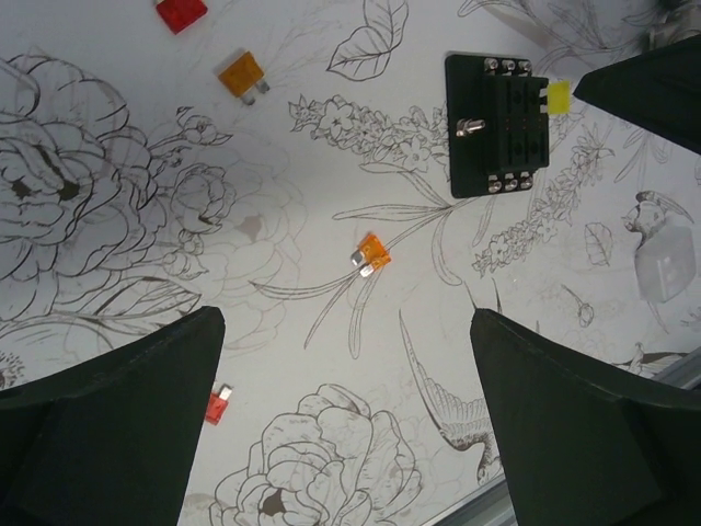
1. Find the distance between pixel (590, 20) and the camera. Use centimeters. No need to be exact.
Pixel (590, 20) sits about 31 centimeters away.
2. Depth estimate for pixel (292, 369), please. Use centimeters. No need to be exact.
It's roughly 23 centimeters from the lens.
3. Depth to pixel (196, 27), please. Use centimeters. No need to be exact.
Estimated at 19 centimeters.
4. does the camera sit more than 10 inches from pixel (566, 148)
yes
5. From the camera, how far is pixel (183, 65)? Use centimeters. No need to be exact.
19 centimeters from the camera.
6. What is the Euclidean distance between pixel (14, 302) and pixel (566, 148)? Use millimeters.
I get 346 millimeters.
